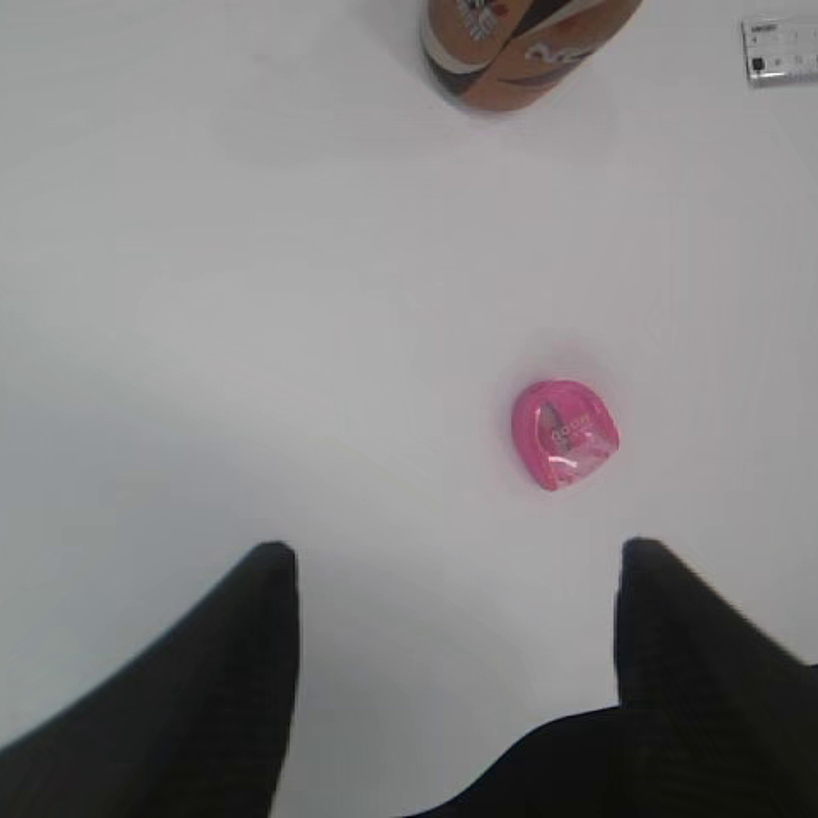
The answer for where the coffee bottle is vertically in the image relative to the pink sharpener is up.
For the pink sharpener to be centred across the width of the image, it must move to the left.
